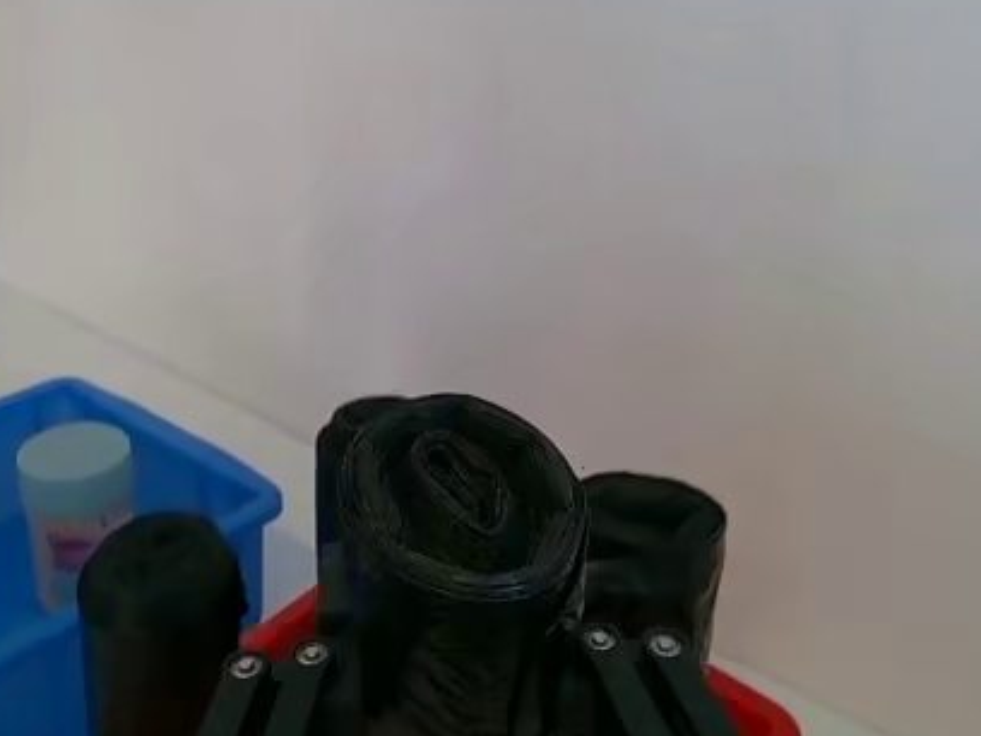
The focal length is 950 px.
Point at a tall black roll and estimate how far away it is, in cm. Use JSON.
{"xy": [460, 503], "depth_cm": 14.4}
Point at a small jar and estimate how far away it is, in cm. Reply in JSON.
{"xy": [75, 467], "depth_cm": 41.7}
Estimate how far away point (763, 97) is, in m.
0.366
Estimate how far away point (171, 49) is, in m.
0.588
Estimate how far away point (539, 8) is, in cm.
41.9
